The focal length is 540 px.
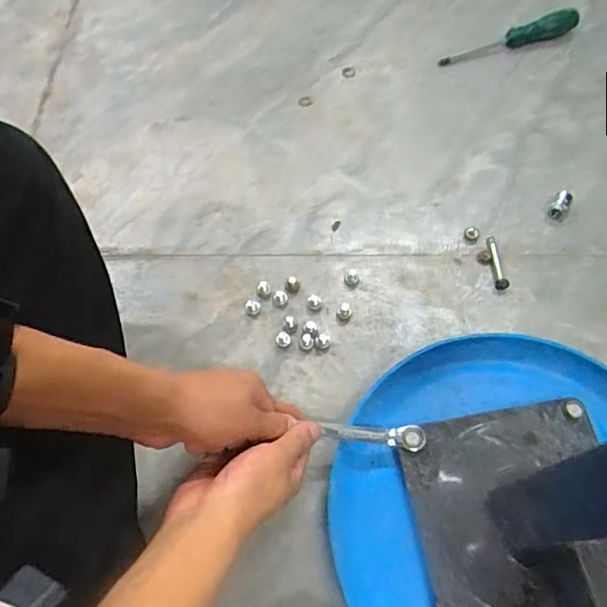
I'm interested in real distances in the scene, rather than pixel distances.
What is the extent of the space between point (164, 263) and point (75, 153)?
0.19 meters

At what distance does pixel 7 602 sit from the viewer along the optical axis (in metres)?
0.27

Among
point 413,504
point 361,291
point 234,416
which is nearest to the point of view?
point 234,416

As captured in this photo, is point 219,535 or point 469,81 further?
point 469,81

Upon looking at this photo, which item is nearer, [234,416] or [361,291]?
[234,416]

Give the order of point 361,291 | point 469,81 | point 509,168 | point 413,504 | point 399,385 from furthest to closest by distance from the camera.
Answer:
1. point 469,81
2. point 509,168
3. point 361,291
4. point 399,385
5. point 413,504

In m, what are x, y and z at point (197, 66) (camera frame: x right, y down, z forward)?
(-0.131, -0.293, 0.673)

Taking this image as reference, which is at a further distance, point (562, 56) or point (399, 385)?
point (562, 56)

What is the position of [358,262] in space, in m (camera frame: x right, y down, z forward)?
(0.056, -0.041, 0.551)

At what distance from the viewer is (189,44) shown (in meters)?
0.70

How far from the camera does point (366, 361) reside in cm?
50.2

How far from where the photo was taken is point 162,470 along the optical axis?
0.46 meters

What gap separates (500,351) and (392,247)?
0.498 feet

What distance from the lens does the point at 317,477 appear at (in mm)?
455

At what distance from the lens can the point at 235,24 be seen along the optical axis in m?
0.70

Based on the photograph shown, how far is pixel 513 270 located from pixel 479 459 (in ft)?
0.68

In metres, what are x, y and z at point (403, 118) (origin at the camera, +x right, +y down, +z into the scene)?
(0.117, -0.217, 0.635)

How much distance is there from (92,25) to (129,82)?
0.406 feet

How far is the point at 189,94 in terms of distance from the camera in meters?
0.66

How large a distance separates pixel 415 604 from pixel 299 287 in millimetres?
285

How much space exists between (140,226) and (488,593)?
18.00 inches

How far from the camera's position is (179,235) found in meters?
0.56

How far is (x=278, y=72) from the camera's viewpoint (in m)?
0.67
